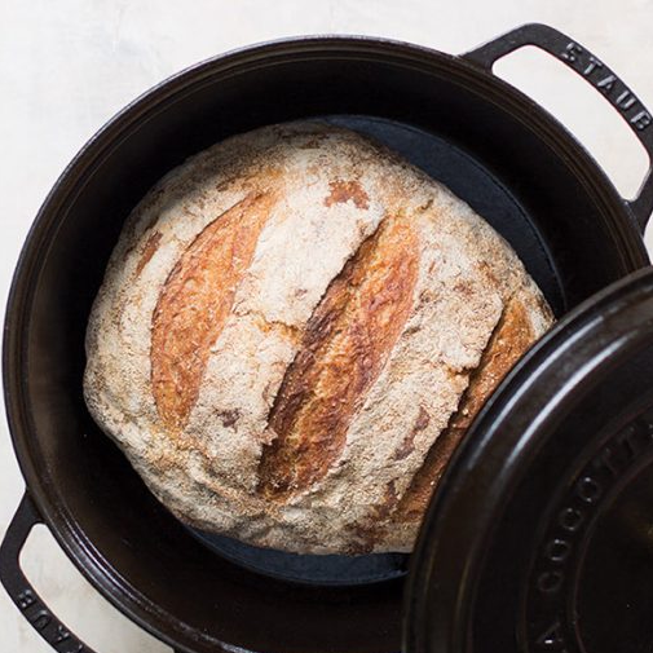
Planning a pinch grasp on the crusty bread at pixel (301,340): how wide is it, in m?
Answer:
0.172 m
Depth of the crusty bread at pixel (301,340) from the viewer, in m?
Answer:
The camera is 0.671 m from the crusty bread at pixel (301,340).
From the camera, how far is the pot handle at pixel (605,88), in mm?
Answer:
677 mm from the camera.
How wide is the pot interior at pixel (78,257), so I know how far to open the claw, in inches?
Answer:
That'd be about 10.4 in.
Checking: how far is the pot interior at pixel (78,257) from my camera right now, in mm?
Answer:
Looks like 720 mm.
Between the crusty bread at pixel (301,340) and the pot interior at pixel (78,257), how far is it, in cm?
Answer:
~11.3 cm
